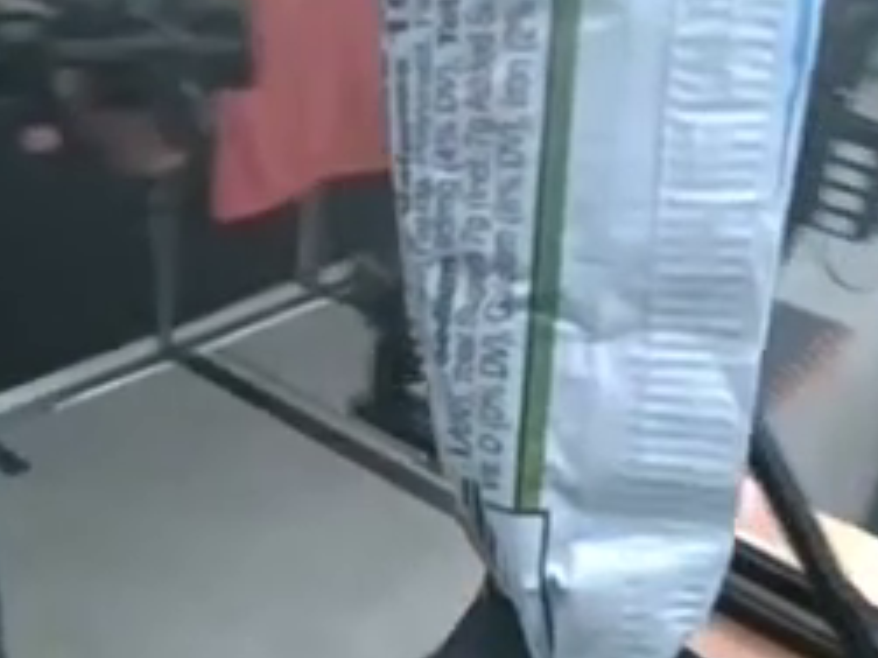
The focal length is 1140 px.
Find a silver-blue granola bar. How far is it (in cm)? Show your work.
Pixel: (603, 236)
Edges: (407, 302), (771, 302)
Span in the image = 771 − 407 = 364 px
True span ≈ 2.6 cm
Distance from the camera = focal length × true span / span in the image = 1140 × 2.6 / 364 = 8.1 cm
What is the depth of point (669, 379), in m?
0.083
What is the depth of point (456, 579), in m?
2.379
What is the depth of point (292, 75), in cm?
270.3
